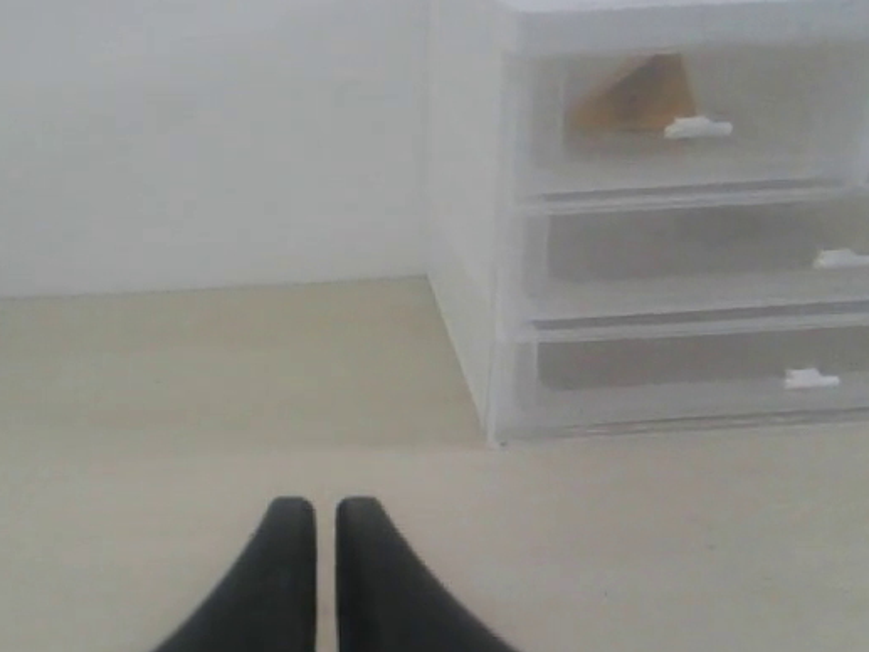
1. How wide should I open the fingers to get around the slanted yellow sponge? In inches, please. Tell me briefly.
The slanted yellow sponge is approximately 1.2 inches in width.
